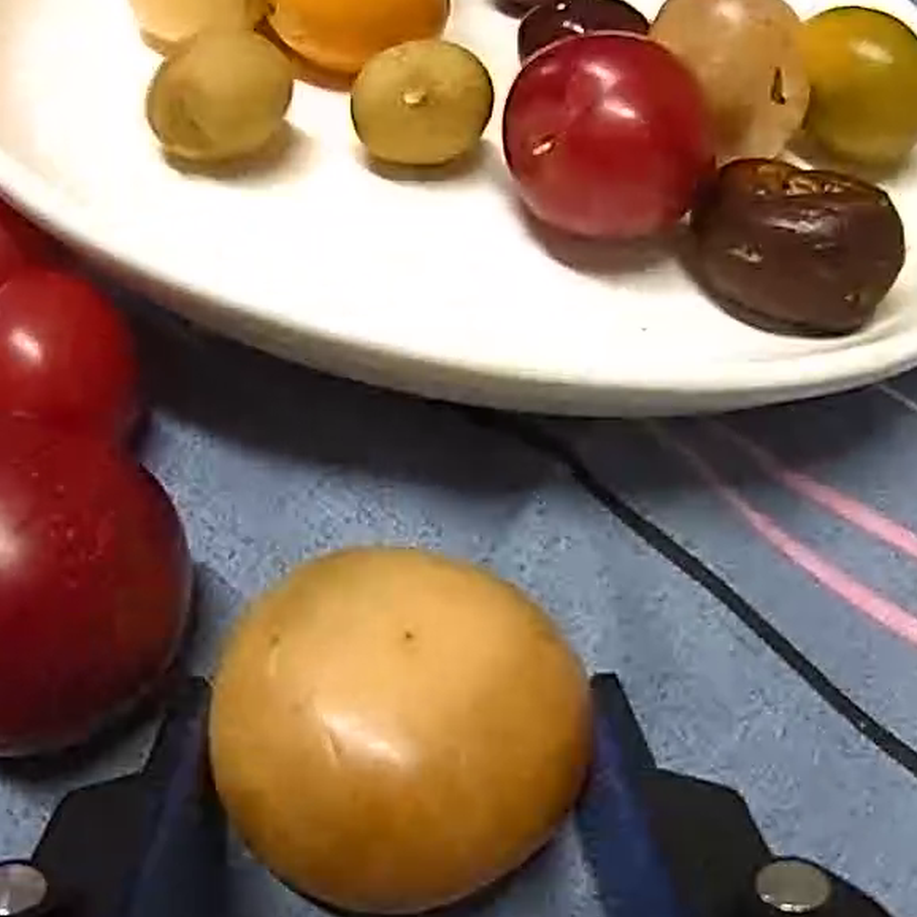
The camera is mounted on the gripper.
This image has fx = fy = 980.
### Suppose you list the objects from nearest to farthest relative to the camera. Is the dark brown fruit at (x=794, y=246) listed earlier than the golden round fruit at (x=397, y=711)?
No

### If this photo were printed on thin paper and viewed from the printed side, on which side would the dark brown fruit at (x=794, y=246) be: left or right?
Right

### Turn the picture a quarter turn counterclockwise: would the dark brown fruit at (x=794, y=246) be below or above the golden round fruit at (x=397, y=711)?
Above

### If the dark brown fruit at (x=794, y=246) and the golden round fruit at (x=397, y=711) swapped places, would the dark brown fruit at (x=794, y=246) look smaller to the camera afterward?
No

